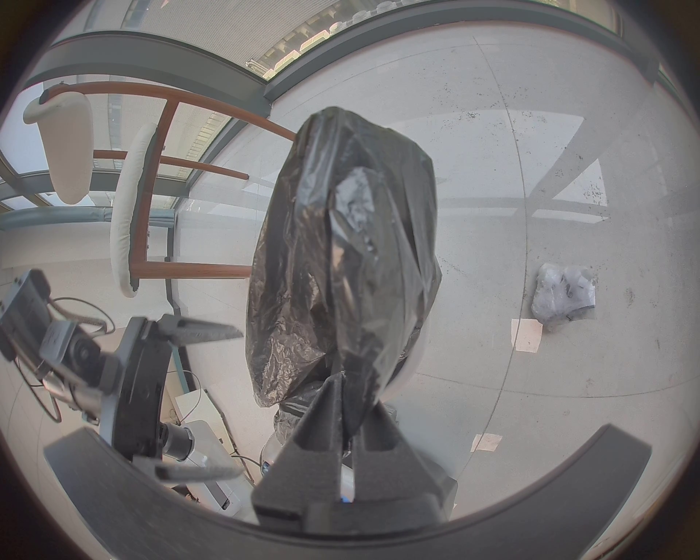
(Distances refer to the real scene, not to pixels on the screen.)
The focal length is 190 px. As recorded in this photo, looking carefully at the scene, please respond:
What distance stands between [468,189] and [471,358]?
0.322 meters

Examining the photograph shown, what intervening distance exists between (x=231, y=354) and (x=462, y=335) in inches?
44.19

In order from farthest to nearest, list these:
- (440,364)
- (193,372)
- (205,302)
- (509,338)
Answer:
(193,372)
(205,302)
(440,364)
(509,338)

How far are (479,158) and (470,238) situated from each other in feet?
0.524

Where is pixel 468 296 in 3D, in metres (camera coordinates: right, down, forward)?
(0.218, 0.025, 0.313)

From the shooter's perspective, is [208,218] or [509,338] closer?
[509,338]

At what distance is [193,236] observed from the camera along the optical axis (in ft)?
4.088

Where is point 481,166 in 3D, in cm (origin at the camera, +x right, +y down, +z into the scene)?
(24.5, -21.8, 27.3)

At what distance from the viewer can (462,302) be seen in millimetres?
320

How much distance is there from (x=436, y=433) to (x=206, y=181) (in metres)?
1.781

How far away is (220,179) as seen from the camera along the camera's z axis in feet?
2.906

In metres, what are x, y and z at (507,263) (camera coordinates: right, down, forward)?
(0.275, -0.033, 0.270)

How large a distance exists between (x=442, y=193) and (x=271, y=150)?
0.643 m

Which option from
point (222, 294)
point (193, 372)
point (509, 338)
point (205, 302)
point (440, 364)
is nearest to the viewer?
point (509, 338)

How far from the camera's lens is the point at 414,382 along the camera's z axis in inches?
14.93

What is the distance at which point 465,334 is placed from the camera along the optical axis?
0.319m

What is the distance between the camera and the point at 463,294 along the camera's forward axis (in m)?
0.317

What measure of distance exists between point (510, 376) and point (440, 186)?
39.3 cm

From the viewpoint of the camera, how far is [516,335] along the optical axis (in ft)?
0.871

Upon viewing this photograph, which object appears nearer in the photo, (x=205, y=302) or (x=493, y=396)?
(x=493, y=396)

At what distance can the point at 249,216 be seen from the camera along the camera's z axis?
2.255 feet

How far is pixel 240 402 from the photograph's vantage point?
0.972 metres

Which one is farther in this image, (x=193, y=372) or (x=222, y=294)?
(x=193, y=372)
